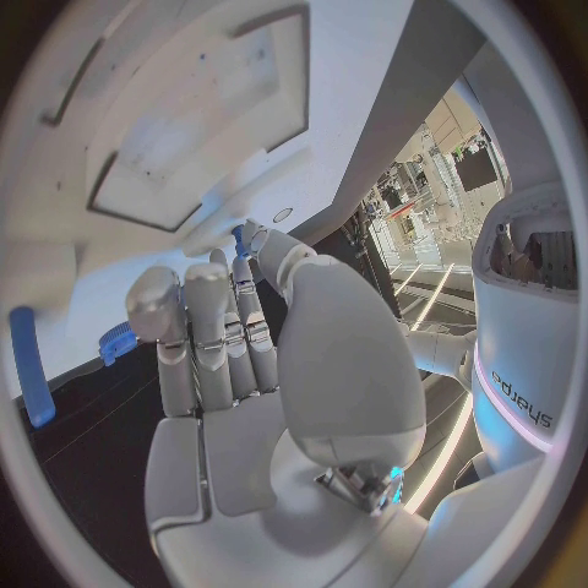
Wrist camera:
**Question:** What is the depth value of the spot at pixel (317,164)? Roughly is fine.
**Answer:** 12 centimetres

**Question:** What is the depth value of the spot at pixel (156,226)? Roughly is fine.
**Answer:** 5 centimetres

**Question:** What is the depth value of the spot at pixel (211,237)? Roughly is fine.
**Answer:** 11 centimetres

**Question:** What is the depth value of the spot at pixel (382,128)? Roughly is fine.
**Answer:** 11 centimetres

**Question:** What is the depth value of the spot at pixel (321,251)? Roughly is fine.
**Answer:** 70 centimetres

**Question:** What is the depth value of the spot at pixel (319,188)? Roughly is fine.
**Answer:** 17 centimetres

